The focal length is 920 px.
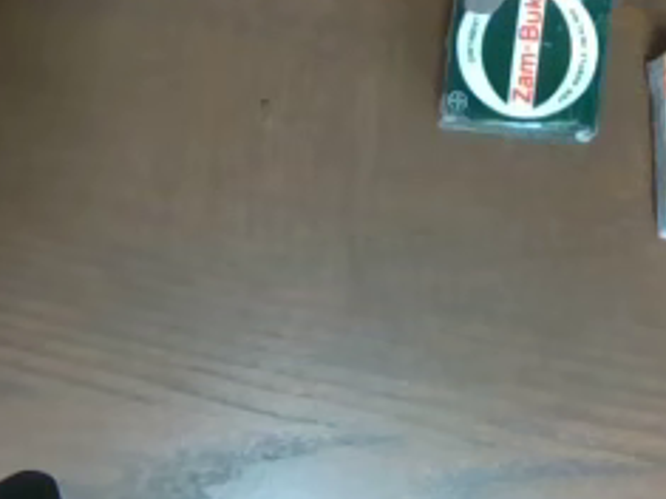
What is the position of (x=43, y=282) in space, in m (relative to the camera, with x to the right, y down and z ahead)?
(-0.111, 0.012, 0.390)

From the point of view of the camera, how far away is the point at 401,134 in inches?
14.86

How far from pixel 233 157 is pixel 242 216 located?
2.4 cm

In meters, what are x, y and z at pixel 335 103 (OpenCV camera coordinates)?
(0.002, -0.060, 0.380)

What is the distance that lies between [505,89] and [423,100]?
40mm

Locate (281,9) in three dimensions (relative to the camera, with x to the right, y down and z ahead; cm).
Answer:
(-2.0, -9.8, 38.3)

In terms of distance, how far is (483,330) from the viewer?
37.3 centimetres

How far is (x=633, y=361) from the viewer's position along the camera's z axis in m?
0.367

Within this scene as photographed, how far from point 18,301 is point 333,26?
16.5cm

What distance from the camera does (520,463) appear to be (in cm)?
37.1

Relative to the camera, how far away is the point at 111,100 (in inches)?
15.30

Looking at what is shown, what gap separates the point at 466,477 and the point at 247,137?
0.535 ft

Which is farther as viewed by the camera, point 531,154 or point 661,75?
point 531,154

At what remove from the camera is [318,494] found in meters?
0.379

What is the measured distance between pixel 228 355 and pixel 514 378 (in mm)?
115

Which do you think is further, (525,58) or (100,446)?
(100,446)

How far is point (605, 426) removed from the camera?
36.8 cm

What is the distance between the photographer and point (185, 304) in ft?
1.263

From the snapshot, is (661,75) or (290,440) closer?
(661,75)

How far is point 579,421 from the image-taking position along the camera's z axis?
1.210ft

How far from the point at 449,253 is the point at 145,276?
12.1cm
